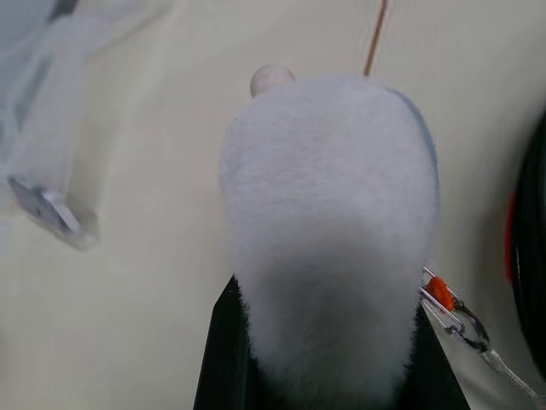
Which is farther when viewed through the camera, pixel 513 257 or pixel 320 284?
pixel 513 257

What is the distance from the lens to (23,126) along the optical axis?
0.258 meters

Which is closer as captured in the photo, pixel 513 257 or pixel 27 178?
pixel 513 257

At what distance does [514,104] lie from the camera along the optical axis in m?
0.113

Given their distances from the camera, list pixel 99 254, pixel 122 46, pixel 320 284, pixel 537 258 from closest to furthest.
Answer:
pixel 320 284 < pixel 537 258 < pixel 99 254 < pixel 122 46

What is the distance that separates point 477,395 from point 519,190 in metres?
0.062

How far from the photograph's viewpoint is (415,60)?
0.139 m

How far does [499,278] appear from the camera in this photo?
0.328ft

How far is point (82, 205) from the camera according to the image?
0.794 feet

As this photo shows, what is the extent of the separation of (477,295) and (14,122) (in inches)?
12.93

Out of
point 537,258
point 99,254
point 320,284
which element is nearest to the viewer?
point 320,284

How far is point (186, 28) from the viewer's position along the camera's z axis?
241 millimetres

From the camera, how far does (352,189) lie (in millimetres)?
53

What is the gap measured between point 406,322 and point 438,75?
0.368 ft

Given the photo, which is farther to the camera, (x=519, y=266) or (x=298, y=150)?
(x=519, y=266)

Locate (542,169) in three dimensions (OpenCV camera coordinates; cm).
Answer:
(8.0, -1.1, 9.7)

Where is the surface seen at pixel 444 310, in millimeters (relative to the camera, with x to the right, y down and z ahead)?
(49, 30, 96)

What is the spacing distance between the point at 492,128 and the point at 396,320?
93mm

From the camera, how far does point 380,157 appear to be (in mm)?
55

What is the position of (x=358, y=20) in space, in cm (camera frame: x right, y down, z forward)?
(4.2, -9.1, 16.1)

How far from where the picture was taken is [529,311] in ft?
0.302

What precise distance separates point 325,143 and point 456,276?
79 millimetres

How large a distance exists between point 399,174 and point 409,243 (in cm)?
1.1
